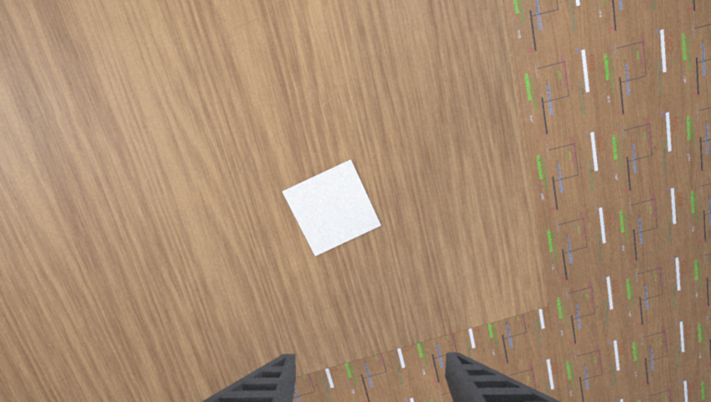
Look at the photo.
Judging by depth only, is the tile at [332, 208] nearer to the viewer than the point at [662, 17]? Answer yes or no. Answer: yes
Tell me which of the point at [247, 237] and the point at [502, 401] is more distant from the lens. Answer: the point at [247, 237]
Depth of the point at [415, 197] from the viewer? Roughly is fine. Answer: 421 mm
does the point at [308, 296] sit further than 800 mm away from the lens
Answer yes or no. Answer: no
what is distance of the point at [392, 79] to the camera
Roughly is fine. Answer: 394 mm
Check whether the distance from the camera to the point at [461, 223] is below 300 mm. Answer yes or no. Answer: no
Between the tile at [332, 208] and the point at [308, 296], what's the distance? Roughly is fine. Answer: 104 mm
